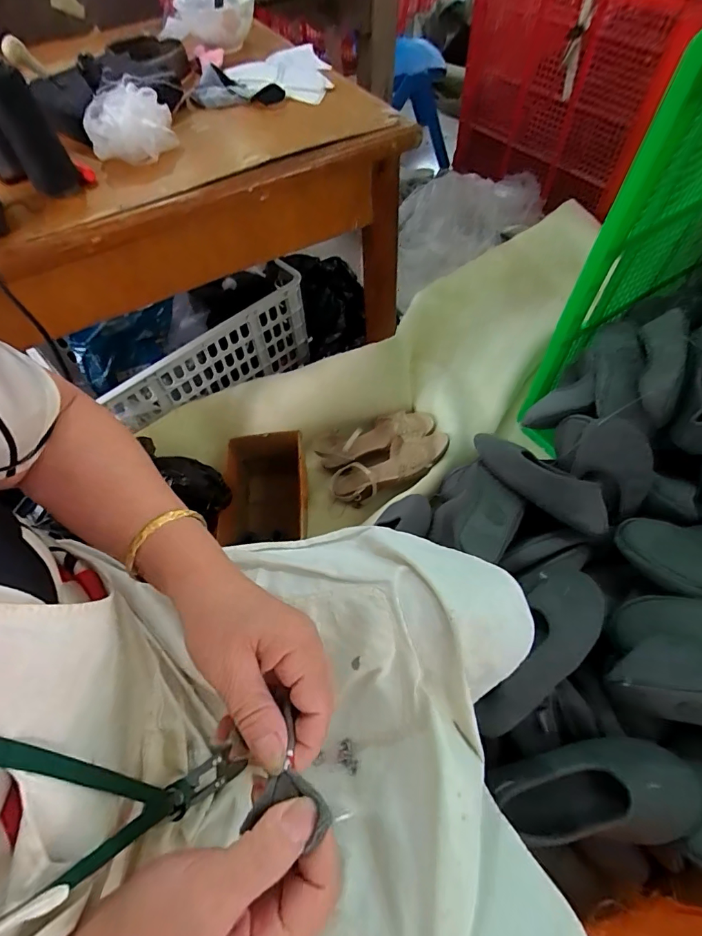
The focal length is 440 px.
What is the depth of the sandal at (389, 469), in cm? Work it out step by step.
Edges: (333, 497), (448, 440)
Real span ≈ 24.7 cm
Apparent span = √((448 - 333)² + (497 - 440)²) = 128 px
Depth = focal length · real span / apparent span = 440 · 24.7 / 128 = 84.9 cm
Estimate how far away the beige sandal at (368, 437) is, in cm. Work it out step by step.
Edges: (318, 459), (432, 416)
Real span ≈ 25.1 cm
Apparent span = √((432 - 318)² + (459 - 416)²) = 122 px
Depth = focal length · real span / apparent span = 440 · 25.1 / 122 = 90.5 cm
